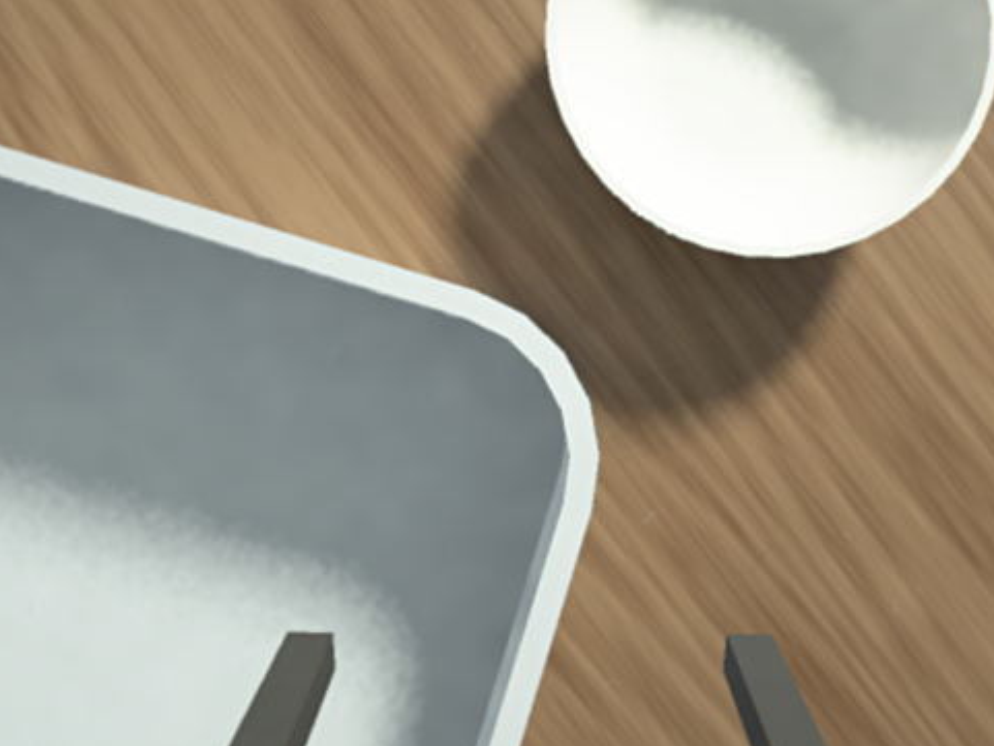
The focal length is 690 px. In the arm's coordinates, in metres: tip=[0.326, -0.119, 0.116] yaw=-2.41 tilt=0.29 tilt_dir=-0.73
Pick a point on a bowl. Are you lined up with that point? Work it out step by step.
Bowl: at (773, 40)
Going straight down, the gripper lands at: (534, 605)
Offset right in the picture: about 0.079 m
Offset up in the picture: about 0.173 m
Picture right, in the arm's axes = (cos(yaw), sin(yaw)) = (cos(-2.41), sin(-2.41)) = (-0.744, -0.668)
Picture up, in the arm's axes = (-sin(yaw), cos(yaw)) = (0.668, -0.744)
Move = offset right * picture right + offset up * picture up = 0.079 * (-0.744, -0.668) + 0.173 * (0.668, -0.744) = (0.057, -0.181) m
Goal = tip + move = (0.326, -0.119) + (0.057, -0.181) = (0.383, -0.300) m
Length of the move = sqrt(0.057^2 + (-0.181)^2) = 0.190 m
Lined up (within 0.02 m)? 0.190 >= 0.02, so no
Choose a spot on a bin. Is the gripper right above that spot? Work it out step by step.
Bin: at (197, 509)
Going straight down, the gripper lands at: (534, 605)
Offset right in the picture: about -0.119 m
Offset up in the picture: about 0.010 m
Picture right, in the arm's axes = (cos(yaw), sin(yaw)) = (cos(-2.41), sin(-2.41)) = (-0.744, -0.668)
Picture up, in the arm's axes = (-sin(yaw), cos(yaw)) = (0.668, -0.744)
Move = offset right * picture right + offset up * picture up = -0.119 * (-0.744, -0.668) + 0.010 * (0.668, -0.744) = (0.095, 0.072) m
Goal = tip + move = (0.326, -0.119) + (0.095, 0.072) = (0.421, -0.047) m
Length of the move = sqrt(0.095^2 + 0.072^2) = 0.119 m
Lined up (within 0.02 m)? 0.119 >= 0.02, so no
